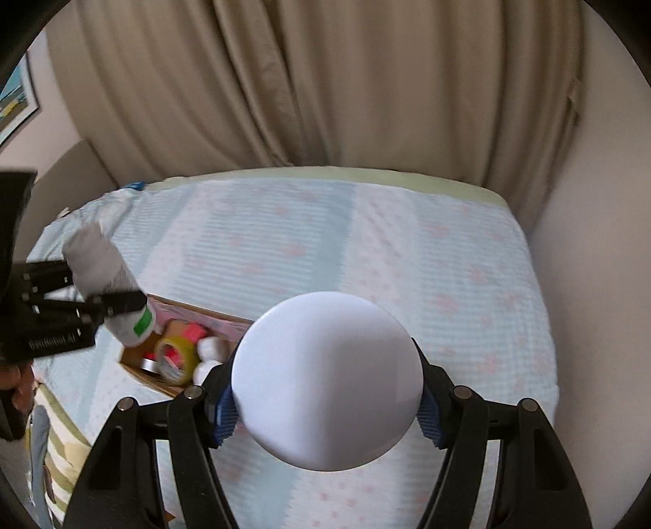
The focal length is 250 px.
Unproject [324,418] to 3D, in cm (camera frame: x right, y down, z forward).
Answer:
(0.0, 4.6, 7.1)

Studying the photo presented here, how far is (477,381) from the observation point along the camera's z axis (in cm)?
34.0

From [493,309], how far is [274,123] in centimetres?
79.5

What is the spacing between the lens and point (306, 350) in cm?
8.0

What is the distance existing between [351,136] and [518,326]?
2.140 ft

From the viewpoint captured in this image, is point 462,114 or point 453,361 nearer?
point 453,361

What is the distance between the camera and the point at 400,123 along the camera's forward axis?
0.57 metres

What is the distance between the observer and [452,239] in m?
0.51

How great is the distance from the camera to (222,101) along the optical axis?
608mm

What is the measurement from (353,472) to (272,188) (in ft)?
2.31

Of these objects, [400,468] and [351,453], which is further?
[400,468]

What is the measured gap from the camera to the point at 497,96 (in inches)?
16.30

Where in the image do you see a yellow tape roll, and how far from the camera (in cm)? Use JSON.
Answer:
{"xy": [175, 362], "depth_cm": 38.6}

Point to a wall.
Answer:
[590,244]

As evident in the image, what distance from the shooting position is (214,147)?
0.75 metres

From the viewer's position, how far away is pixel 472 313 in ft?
1.35

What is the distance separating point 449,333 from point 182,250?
2.177ft

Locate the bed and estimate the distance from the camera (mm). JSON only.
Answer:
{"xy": [366, 244], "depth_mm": 529}

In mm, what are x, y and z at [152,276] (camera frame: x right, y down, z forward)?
(-466, 1, 556)

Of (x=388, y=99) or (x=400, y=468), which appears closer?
(x=400, y=468)

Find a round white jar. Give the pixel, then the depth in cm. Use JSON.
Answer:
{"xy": [326, 379], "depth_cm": 7.5}
